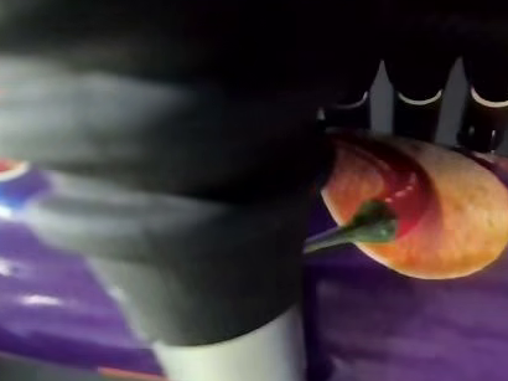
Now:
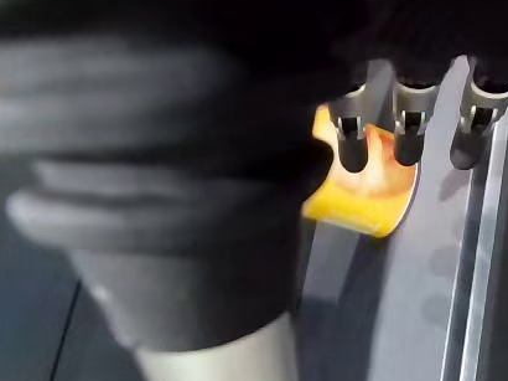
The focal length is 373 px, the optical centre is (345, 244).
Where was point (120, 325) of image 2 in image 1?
on the gripper
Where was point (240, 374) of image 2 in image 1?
on the gripper
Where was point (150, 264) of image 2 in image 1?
on the gripper
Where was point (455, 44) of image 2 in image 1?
on the gripper
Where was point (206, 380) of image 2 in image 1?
on the gripper
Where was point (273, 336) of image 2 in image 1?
on the gripper
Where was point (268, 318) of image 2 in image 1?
on the gripper
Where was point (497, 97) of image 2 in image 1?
on the gripper
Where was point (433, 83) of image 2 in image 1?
on the gripper
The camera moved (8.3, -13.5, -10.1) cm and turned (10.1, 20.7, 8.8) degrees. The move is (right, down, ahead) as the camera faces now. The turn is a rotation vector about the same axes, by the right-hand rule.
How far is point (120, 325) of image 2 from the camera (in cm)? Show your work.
Match in image 1: it moves with the camera, so can't triangulate
Depth by eye ≈ 6.2 cm
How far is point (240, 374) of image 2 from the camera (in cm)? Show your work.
Match in image 1: it moves with the camera, so can't triangulate
Depth by eye ≈ 6.6 cm
